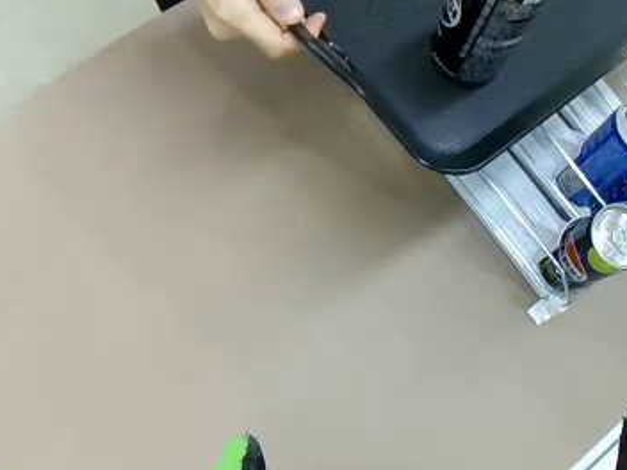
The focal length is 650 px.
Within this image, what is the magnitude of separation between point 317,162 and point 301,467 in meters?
0.275

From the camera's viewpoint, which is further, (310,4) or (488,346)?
(488,346)

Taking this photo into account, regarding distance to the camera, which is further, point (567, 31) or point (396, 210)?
point (396, 210)

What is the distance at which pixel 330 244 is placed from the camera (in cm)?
57.9

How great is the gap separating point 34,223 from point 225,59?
0.243 meters

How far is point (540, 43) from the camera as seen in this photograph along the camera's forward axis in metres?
0.501

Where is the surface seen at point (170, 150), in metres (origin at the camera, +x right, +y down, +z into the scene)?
(-0.136, -0.080, 0.598)

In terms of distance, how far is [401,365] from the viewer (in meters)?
0.553

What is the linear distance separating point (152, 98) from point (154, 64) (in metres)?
0.038

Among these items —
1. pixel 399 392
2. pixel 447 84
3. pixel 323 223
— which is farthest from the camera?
pixel 323 223

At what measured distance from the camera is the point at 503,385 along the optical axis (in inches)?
21.69

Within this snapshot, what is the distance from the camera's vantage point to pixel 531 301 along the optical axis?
572 millimetres

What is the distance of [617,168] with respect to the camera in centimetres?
49.7

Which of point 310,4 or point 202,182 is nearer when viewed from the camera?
point 310,4

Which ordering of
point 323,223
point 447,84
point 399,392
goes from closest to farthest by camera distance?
point 447,84 → point 399,392 → point 323,223

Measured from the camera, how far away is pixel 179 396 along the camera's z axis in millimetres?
540

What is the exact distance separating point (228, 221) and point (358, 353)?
165mm

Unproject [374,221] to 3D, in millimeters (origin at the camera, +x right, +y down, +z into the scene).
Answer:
(56, -12, 587)

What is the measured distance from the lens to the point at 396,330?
22.10 inches

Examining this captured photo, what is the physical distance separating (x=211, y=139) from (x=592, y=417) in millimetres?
443

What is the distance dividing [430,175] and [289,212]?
0.137 m

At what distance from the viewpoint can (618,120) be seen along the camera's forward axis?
471 mm

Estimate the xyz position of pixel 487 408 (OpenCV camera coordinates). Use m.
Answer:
(0.153, 0.155, 0.545)
